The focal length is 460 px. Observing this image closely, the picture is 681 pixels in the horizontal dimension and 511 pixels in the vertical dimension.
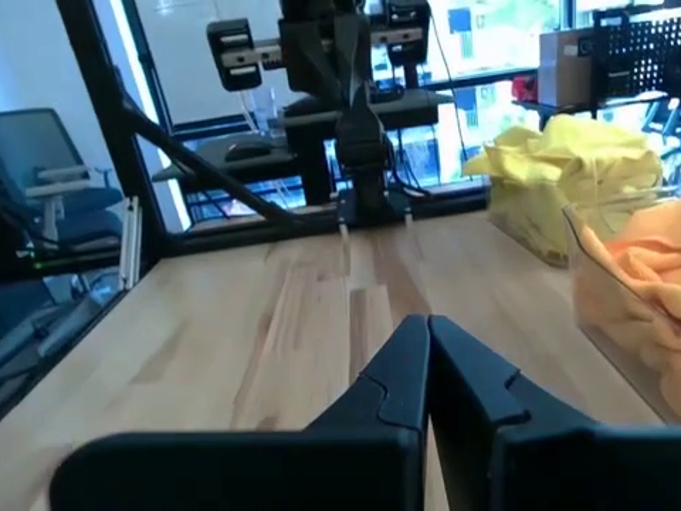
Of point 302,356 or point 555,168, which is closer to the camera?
point 302,356

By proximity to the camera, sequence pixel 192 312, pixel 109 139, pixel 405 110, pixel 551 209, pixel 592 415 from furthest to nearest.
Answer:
pixel 405 110 → pixel 109 139 → pixel 192 312 → pixel 551 209 → pixel 592 415

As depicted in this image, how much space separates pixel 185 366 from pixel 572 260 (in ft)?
1.258

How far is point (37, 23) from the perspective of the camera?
3.007 m

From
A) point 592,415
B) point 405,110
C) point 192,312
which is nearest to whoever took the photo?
point 592,415

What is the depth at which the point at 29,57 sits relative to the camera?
10.130 ft

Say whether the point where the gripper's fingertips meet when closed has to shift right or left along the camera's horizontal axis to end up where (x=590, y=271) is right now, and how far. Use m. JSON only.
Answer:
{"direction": "right", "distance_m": 0.179}

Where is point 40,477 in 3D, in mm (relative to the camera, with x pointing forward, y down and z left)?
(366, 167, 224)

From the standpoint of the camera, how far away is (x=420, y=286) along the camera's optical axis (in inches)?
21.32

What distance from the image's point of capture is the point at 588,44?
2.269 m

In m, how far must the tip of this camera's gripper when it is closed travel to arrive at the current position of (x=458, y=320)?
0.366

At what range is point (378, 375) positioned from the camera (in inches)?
2.92

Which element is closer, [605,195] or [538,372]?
[538,372]

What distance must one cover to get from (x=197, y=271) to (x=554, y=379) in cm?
53.7

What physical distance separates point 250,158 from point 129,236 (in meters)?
0.556

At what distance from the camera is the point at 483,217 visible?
2.351ft

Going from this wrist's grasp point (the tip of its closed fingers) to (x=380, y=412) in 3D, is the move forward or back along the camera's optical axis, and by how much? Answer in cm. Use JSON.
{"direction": "back", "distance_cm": 4.5}

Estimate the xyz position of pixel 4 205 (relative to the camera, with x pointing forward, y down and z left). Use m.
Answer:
(0.777, -0.079, 0.526)

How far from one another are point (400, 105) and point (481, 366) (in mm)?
1252

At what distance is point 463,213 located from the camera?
754mm

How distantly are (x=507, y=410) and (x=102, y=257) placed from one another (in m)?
0.862

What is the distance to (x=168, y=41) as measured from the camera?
327.4 centimetres

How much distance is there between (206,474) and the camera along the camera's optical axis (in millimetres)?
36

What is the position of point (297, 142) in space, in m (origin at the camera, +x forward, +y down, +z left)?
(1.210, -0.292, 0.108)

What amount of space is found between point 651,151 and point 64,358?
68.4cm

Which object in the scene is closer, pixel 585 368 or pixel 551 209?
pixel 585 368

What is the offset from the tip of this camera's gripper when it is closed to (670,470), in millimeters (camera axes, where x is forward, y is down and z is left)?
(-75, -2, -4)
